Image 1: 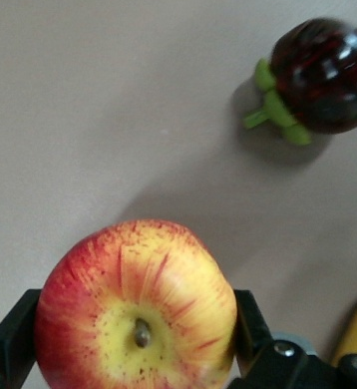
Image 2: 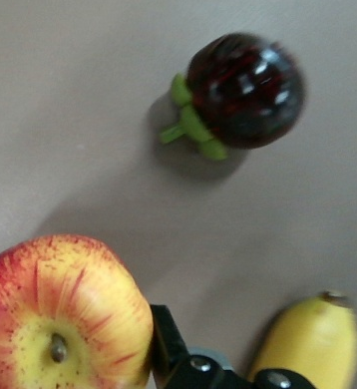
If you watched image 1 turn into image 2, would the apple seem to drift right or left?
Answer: left
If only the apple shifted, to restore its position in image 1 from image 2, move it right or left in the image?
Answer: right
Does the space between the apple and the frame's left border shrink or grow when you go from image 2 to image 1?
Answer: grow
